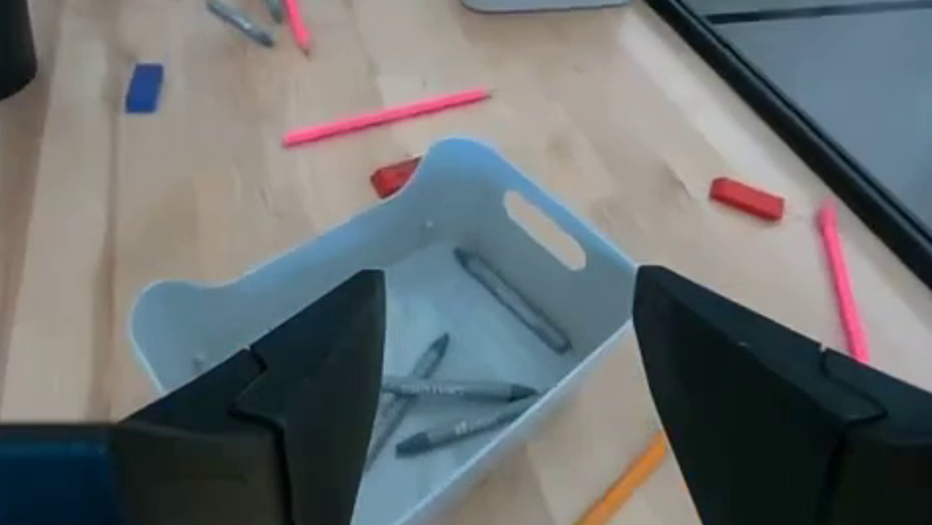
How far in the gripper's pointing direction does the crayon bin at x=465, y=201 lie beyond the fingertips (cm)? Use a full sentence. The approach-axis offset between the TCP and the crayon bin at x=465, y=201 is 24.0 cm.
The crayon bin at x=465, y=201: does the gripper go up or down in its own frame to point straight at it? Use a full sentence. To aim directly at the crayon bin at x=465, y=201, the end effector must shift, in its own frame, down.
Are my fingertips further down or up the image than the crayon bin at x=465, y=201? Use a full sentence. The fingertips are further down in the image.
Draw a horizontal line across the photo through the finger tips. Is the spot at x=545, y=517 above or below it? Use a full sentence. The spot at x=545, y=517 appears below the finger tips in the photo.
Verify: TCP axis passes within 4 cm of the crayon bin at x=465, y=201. Nope.
